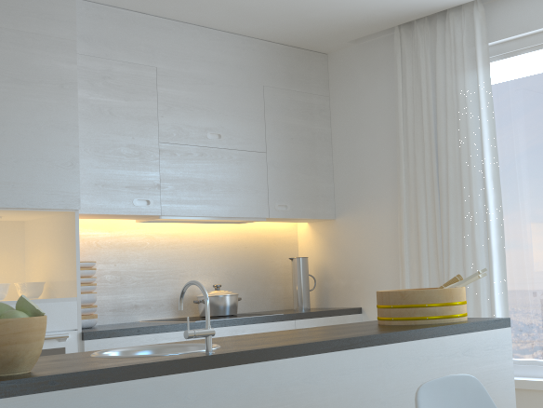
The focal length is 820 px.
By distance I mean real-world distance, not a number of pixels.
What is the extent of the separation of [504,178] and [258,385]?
2729 mm

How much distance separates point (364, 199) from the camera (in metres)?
5.41

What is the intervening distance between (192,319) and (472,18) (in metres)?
2.39

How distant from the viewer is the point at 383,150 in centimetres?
530

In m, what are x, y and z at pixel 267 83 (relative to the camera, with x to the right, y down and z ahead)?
(-0.02, -0.78, 5.32)

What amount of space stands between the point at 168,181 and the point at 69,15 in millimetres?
1063

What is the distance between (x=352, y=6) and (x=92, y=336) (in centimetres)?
232

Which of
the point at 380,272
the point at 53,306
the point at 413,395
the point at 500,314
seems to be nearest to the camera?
the point at 413,395

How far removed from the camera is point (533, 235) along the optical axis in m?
4.56

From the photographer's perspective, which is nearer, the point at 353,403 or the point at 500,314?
the point at 353,403

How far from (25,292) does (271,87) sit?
2057 millimetres

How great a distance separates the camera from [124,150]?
15.0 ft

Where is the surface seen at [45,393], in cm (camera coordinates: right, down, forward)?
(-55, 46, 203)

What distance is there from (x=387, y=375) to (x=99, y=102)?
2414 mm

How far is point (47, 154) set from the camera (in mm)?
4068

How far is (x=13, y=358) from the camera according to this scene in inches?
81.9

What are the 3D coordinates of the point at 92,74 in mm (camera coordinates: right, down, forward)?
(-955, -695, 4500)

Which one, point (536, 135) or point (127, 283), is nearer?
point (536, 135)

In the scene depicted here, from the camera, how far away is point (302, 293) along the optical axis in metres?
5.55

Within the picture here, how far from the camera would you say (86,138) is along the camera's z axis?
14.6 ft

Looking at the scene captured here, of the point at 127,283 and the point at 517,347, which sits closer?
the point at 517,347

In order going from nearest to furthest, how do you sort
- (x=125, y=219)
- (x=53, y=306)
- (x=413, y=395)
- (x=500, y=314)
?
(x=413, y=395)
(x=53, y=306)
(x=500, y=314)
(x=125, y=219)

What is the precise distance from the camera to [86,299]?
4460 mm
